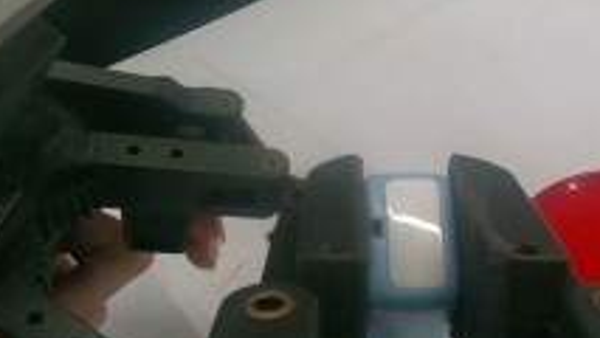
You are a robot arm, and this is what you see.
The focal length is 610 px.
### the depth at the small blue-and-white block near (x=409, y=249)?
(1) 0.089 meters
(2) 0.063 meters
(1)

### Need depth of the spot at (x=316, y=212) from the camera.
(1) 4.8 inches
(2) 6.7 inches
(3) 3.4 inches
(3)

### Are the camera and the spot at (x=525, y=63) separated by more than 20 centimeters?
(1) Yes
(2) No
(1)

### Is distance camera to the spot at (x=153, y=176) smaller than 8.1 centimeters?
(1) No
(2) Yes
(1)

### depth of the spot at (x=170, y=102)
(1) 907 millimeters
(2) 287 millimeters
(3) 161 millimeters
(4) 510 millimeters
(3)

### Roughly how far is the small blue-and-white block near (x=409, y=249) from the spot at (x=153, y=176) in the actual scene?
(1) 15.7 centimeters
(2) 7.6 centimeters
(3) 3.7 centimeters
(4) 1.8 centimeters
(2)

